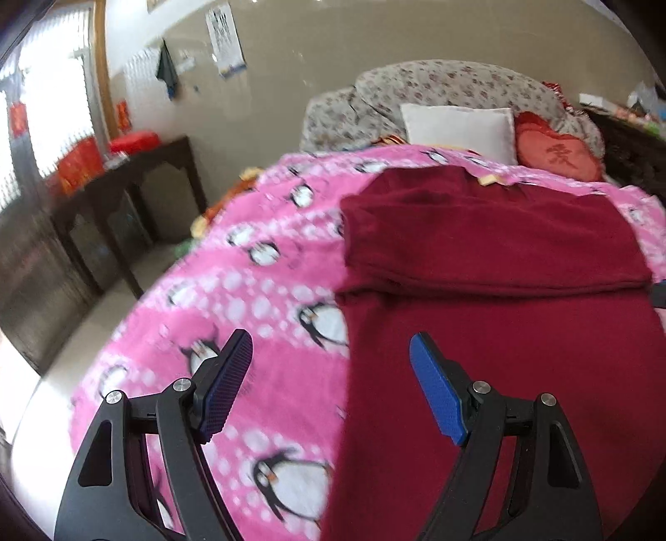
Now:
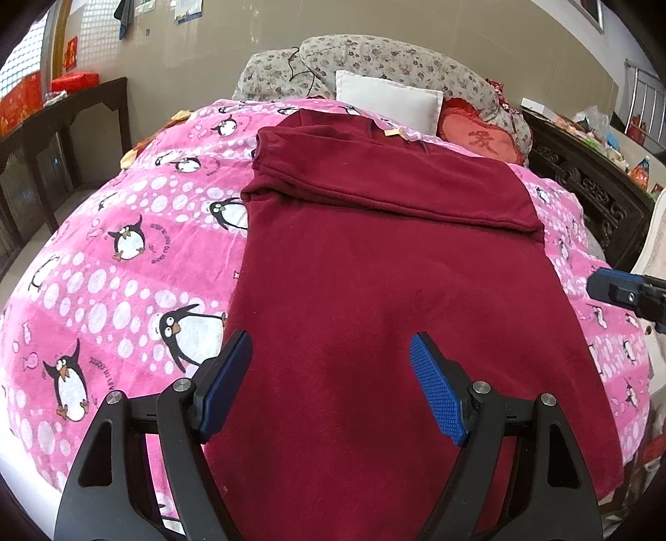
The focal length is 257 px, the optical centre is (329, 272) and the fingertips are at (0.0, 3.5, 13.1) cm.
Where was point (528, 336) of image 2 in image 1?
out of view
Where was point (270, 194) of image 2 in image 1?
[370, 296]
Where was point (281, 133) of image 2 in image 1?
[369, 207]
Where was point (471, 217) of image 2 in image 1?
[590, 284]
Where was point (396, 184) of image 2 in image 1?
[510, 257]
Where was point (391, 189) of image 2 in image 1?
[506, 265]
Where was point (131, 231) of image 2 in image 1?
[206, 347]
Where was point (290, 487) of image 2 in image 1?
out of view
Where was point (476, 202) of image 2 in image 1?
[591, 260]
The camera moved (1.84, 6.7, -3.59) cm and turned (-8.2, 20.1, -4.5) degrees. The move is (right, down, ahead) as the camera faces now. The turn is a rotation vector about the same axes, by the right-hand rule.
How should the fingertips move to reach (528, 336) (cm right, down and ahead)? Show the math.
Same point in image 1: out of view, so can't triangulate
Estimated depth ~ 16.8 cm
Right of the camera ~ 17.2 cm
Down from the camera ~ 5.5 cm
Offset = (right, down, depth) - fingertips = (17.2, 5.5, 16.8) - (0.0, 3.5, 13.1) = (17.2, 2.0, 3.7) cm
Between the fingers? no
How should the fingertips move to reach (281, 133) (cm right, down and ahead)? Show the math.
Same point in image 1: (369, 207)
Lens distortion: too large to triangulate
Estimated depth ~ 27.0 cm
Right of the camera ~ -5.7 cm
Down from the camera ~ -16.5 cm
Offset = (right, down, depth) - fingertips = (-5.7, -16.5, 27.0) - (0.0, 3.5, 13.1) = (-5.7, -20.0, 13.9) cm
Between the fingers? no
